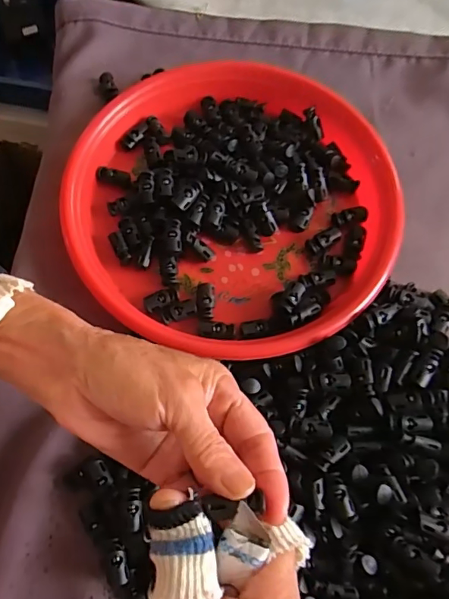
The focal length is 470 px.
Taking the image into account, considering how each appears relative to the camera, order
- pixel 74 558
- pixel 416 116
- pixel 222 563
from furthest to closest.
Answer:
pixel 416 116 > pixel 74 558 > pixel 222 563

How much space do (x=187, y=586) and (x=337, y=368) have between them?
0.19 m

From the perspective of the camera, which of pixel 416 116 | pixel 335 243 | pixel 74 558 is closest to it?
pixel 74 558

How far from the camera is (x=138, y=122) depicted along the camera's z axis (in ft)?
1.34

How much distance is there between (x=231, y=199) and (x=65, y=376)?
0.21 metres

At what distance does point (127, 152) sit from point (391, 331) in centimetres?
25.9

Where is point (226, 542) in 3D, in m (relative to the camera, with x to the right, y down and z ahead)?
(-0.001, 0.106, 0.197)

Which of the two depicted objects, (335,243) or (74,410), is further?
(335,243)

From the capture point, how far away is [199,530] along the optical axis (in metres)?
0.19

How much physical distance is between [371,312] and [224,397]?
0.510 ft

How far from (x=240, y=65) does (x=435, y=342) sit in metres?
0.27

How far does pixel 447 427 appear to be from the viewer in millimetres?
324

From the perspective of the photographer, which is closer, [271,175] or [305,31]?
[271,175]

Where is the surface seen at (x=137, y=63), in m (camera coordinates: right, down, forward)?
(-0.088, -0.220, 0.452)

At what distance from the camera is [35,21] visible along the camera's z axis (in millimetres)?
824

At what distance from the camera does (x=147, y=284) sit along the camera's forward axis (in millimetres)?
363

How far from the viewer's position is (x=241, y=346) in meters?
0.33

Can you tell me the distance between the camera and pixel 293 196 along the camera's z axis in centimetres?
39.7

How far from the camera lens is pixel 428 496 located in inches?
12.29

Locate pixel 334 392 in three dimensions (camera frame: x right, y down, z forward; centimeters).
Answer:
(7.1, 6.6, 32.9)

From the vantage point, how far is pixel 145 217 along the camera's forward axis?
373 millimetres

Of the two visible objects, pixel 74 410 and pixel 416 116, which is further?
pixel 416 116

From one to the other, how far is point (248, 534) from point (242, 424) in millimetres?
52
